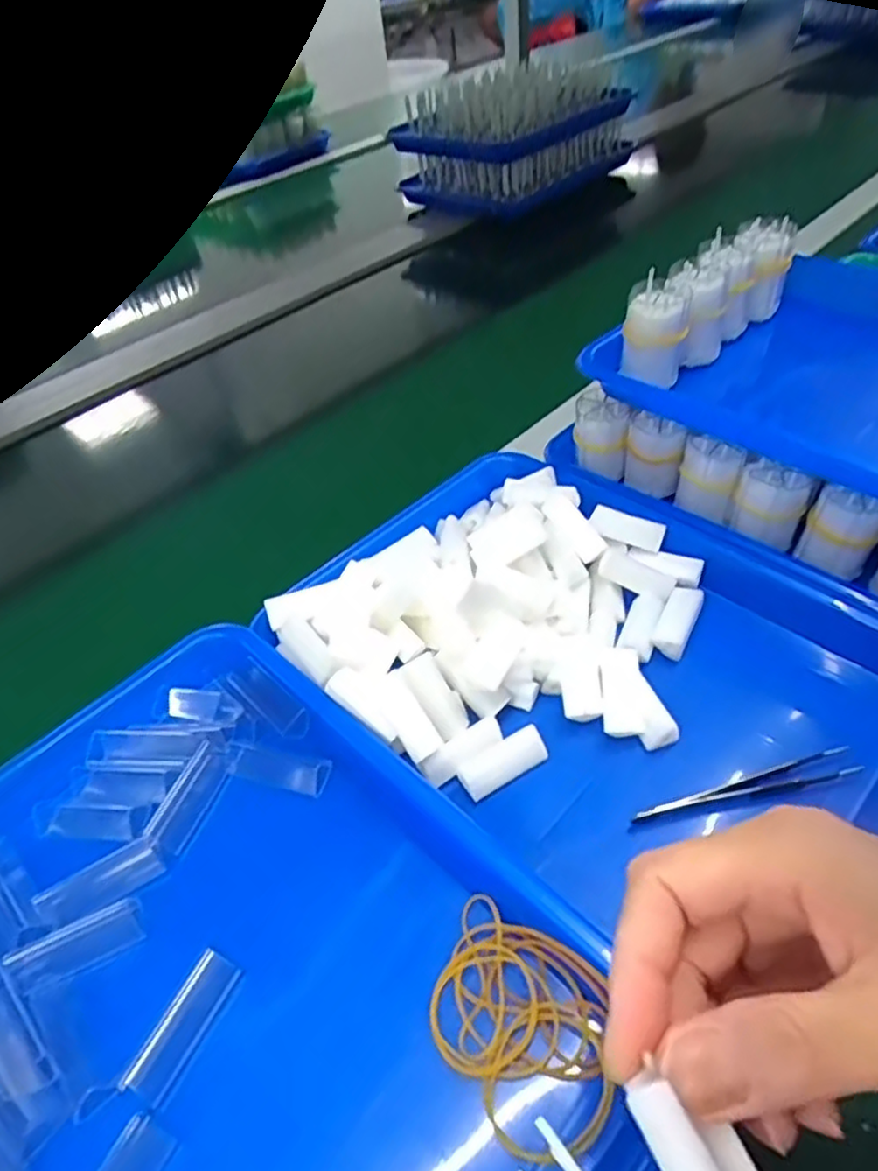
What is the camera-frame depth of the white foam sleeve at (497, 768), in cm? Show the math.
Edge pixels: (463, 786), (542, 738)
Actual span parallel to the image plane ≈ 4.7 cm
Span in pixels = √((542 − 463)² + (786 − 738)²) = 92 px
Focal length ≈ 690 px
Distance = focal length × actual span ÷ span in pixels = 690 × 4.7 ÷ 92 = 35.2 cm
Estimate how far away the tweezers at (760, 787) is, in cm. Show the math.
Edge pixels: (640, 823), (859, 765)
Actual span parallel to the image plane ≈ 10.9 cm
Span in pixels = √((859 − 640)² + (823 − 765)²) = 227 px
Distance = focal length × actual span ÷ span in pixels = 690 × 10.9 ÷ 227 = 33.1 cm
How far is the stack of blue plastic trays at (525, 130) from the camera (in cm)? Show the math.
Edge pixels: (388, 135), (629, 107)
Actual span parallel to the image plane ≈ 35.8 cm
Span in pixels = √((629 − 388)² + (135 − 107)²) = 243 px
Distance = focal length × actual span ÷ span in pixels = 690 × 35.8 ÷ 243 = 101.7 cm
